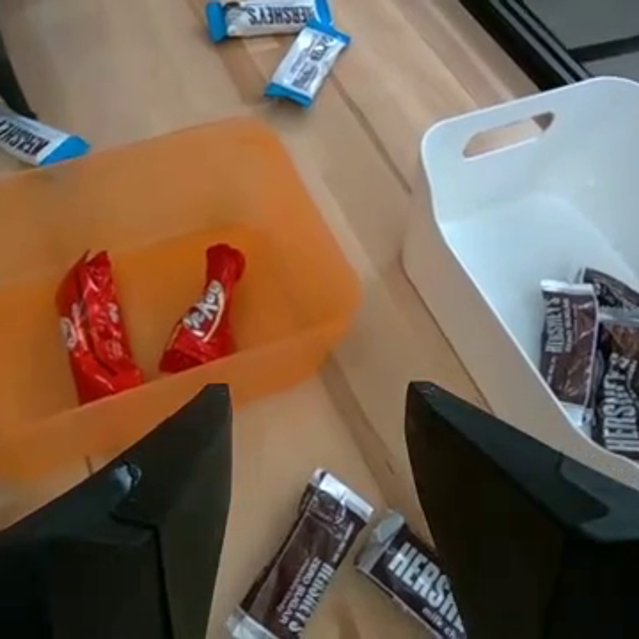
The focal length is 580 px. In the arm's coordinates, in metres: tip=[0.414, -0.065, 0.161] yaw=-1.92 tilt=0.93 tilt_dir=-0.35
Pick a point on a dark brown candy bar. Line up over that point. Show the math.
Dark brown candy bar: pixel (272, 615)
Spot straight below the gripper: (303, 560)
Offset right in the picture ~ -0.013 m
Offset up in the picture ~ -0.020 m
Picture right, in the arm's axes = (cos(yaw), sin(yaw)) = (cos(-1.92), sin(-1.92)) = (-0.342, -0.940)
Picture up, in the arm's axes = (-sin(yaw), cos(yaw)) = (0.940, -0.342)
Move = offset right * picture right + offset up * picture up = -0.013 * (-0.342, -0.940) + (-0.020) * (0.940, -0.342) = (-0.014, 0.019) m
New position = tip + move = (0.414, -0.065) + (-0.014, 0.019) = (0.400, -0.046) m
Length of the move = sqrt((-0.014)**2 + 0.019**2) = 0.024 m
Lined up before the move (within 0.02 m)? 0.024 >= 0.02, so no
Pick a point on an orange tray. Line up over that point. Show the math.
Orange tray: pixel (181, 192)
Spot straight below the gripper: (303, 560)
Offset right in the picture ~ -0.063 m
Offset up in the picture ~ 0.178 m
Picture right, in the arm's axes = (cos(yaw), sin(yaw)) = (cos(-1.92), sin(-1.92)) = (-0.342, -0.940)
Picture up, in the arm's axes = (-sin(yaw), cos(yaw)) = (0.940, -0.342)
Move = offset right * picture right + offset up * picture up = -0.063 * (-0.342, -0.940) + 0.178 * (0.940, -0.342) = (0.189, -0.002) m
New position = tip + move = (0.414, -0.065) + (0.189, -0.002) = (0.603, -0.067) m
Length of the move = sqrt(0.189**2 + (-0.002)**2) = 0.189 m
Lined up before the move (within 0.02 m)? 0.189 >= 0.02, so no
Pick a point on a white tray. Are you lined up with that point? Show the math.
White tray: pixel (615, 196)
Spot straight below the gripper: (303, 560)
Offset right in the picture ~ 0.180 m
Offset up in the picture ~ 0.192 m
Picture right, in the arm's axes = (cos(yaw), sin(yaw)) = (cos(-1.92), sin(-1.92)) = (-0.342, -0.940)
Picture up, in the arm's axes = (-sin(yaw), cos(yaw)) = (0.940, -0.342)
Move = offset right * picture right + offset up * picture up = 0.180 * (-0.342, -0.940) + 0.192 * (0.940, -0.342) = (0.119, -0.235) m
New position = tip + move = (0.414, -0.065) + (0.119, -0.235) = (0.533, -0.300) m
Length of the move = sqrt(0.119**2 + (-0.235)**2) = 0.263 m
Lined up (within 0.02 m)? 0.263 >= 0.02, so no
